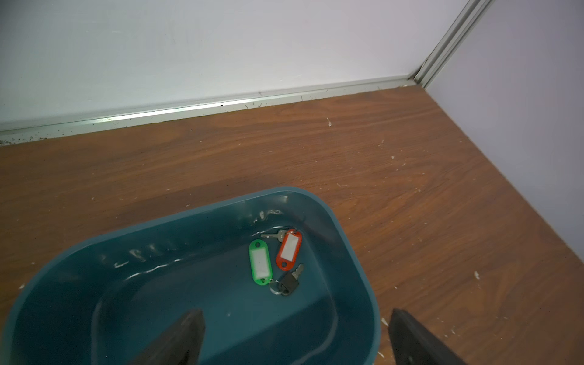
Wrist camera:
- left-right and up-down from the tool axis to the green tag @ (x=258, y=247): Left: 0.039 metres, then down: 0.068 metres
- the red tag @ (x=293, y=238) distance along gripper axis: 0.137 metres
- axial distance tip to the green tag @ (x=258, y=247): 0.124 metres
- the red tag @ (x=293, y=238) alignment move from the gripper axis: Right: 0.001 metres, then down: 0.066 metres
